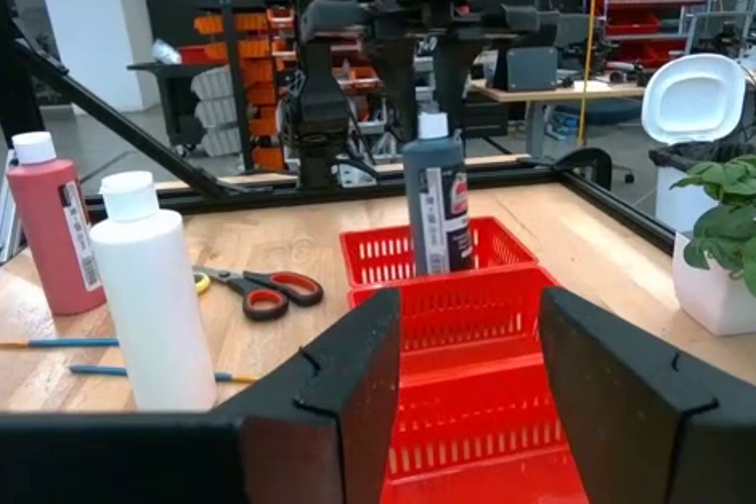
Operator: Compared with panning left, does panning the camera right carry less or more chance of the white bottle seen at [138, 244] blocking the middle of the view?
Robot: less
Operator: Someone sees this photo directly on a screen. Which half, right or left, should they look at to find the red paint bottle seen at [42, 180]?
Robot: left
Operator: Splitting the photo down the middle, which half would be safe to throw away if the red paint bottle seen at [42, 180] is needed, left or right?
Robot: right
